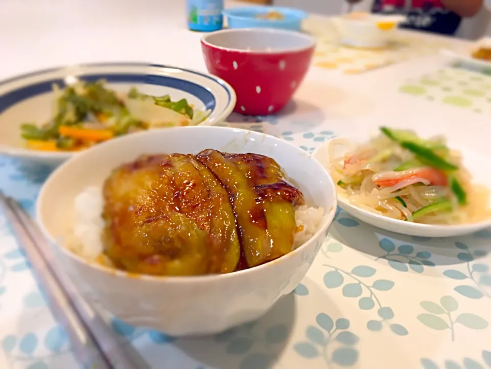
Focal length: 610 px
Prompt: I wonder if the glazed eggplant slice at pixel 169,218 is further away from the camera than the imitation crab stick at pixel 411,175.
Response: no

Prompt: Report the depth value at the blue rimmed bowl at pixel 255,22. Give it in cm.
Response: Maybe 74.8 cm.

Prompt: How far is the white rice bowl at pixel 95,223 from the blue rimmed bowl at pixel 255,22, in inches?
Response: I get 21.4 in.

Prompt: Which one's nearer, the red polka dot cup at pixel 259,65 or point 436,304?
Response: Pretty sure it's point 436,304.

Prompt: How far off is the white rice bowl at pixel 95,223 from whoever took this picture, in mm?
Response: Looks like 253 mm.

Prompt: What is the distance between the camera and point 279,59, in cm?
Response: About 54.8 cm from the camera.

